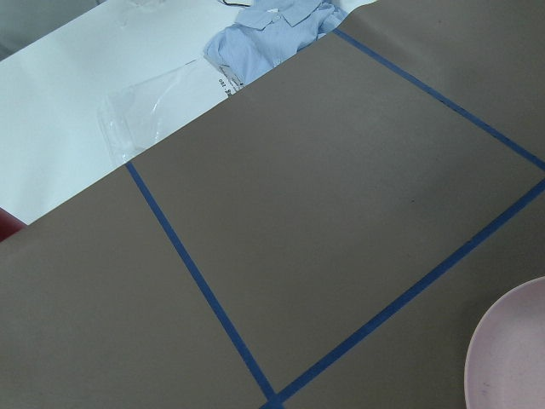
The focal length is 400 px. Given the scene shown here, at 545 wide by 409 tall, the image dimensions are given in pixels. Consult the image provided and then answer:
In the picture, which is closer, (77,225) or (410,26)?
(77,225)

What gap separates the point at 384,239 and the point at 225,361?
0.222m

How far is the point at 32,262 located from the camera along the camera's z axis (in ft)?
1.743

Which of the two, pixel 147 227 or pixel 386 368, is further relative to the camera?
pixel 147 227

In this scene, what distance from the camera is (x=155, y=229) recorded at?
0.522 meters

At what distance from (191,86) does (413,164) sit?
1.481 ft

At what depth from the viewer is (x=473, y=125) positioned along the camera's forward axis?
513 millimetres

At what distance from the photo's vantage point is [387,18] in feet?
2.132

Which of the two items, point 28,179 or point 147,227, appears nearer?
point 147,227

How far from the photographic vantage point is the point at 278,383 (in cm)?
39.9

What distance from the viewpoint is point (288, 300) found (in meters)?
0.441

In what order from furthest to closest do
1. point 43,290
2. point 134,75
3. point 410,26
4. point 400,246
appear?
point 134,75
point 410,26
point 43,290
point 400,246

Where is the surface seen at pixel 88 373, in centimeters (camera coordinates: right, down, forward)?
(-20.6, 18.6, 44.0)

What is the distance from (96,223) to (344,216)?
336 mm

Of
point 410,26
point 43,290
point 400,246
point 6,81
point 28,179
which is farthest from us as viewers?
point 6,81

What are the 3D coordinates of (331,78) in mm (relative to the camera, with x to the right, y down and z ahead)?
(90, -195, 604)

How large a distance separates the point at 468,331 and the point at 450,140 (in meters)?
0.241

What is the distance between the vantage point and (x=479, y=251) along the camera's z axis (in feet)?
1.407

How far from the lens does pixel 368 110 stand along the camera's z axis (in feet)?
1.832

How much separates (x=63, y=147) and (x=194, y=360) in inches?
19.81

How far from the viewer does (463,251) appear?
0.433m

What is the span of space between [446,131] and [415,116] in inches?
1.81

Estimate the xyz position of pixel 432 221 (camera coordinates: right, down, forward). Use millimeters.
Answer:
(183, 17, 456)
